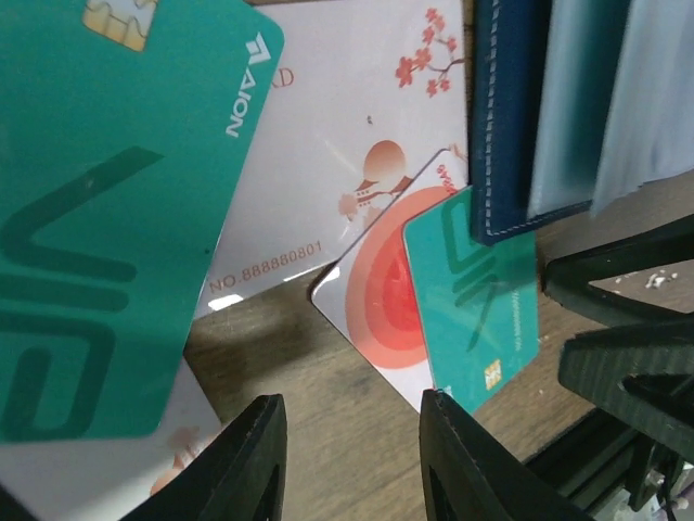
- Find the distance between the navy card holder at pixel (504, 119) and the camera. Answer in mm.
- 114 mm.
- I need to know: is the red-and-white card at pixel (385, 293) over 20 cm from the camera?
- No.
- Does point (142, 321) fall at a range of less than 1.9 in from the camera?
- No.
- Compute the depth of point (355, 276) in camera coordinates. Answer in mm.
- 107 mm.
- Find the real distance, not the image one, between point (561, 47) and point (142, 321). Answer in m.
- 0.116 m.
